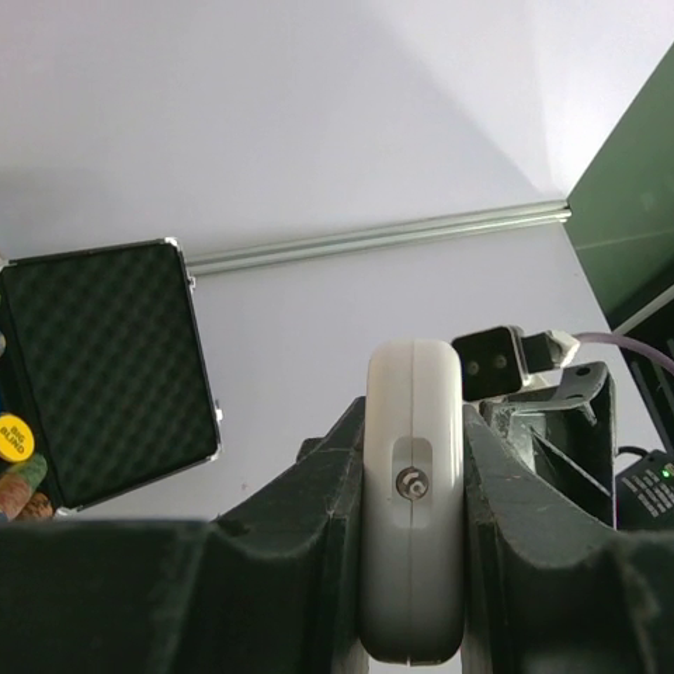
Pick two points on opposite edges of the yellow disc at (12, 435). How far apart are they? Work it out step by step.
Actual size: about 5.0 cm
Edges: (12, 414), (12, 461)
Size in pixels = 461 - 414 = 47 px
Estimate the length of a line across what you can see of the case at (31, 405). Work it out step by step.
Actual size: about 26.1 cm
Edges: (12, 261), (43, 492)
Size in pixels = sqrt((43 - 12)^2 + (492 - 261)^2) = 233 px
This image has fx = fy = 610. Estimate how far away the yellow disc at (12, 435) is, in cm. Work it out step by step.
Depth = focal length * actual size / size in pixels = 610 * 5.0 / 47 = 64.9 cm
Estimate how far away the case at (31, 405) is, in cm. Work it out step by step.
Depth = focal length * actual size / size in pixels = 610 * 26.1 / 233 = 68.3 cm
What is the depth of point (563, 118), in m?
0.947
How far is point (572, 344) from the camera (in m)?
0.376
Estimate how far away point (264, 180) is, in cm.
88.0
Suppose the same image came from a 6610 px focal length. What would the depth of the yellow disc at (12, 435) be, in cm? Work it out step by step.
Depth = focal length * actual size / size in pixels = 6610 * 5.0 / 47 = 703.2 cm
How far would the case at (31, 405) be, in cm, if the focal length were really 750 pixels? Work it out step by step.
Depth = focal length * actual size / size in pixels = 750 * 26.1 / 233 = 84.0 cm
